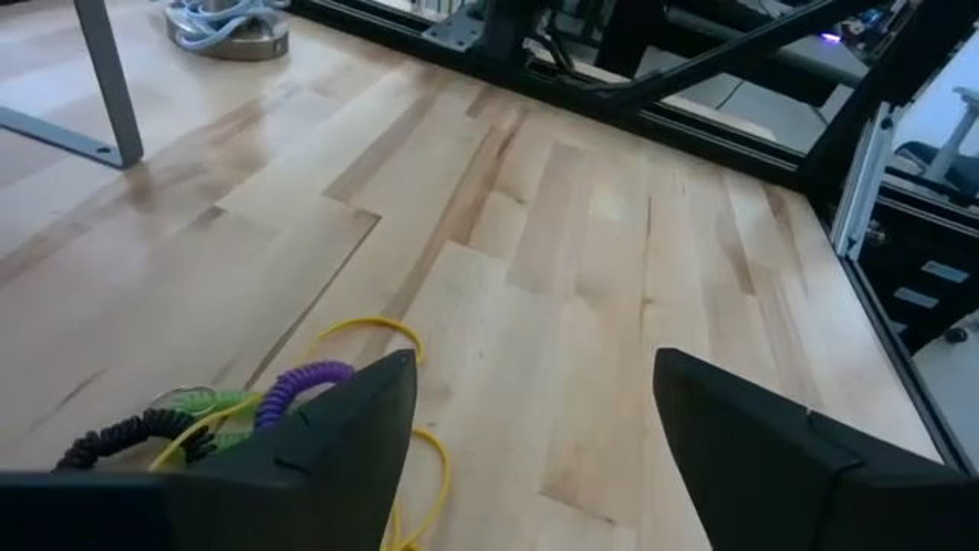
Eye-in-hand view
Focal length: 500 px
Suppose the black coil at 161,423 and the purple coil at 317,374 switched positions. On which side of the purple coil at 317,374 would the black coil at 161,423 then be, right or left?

right

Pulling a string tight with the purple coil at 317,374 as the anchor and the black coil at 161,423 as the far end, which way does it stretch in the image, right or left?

left

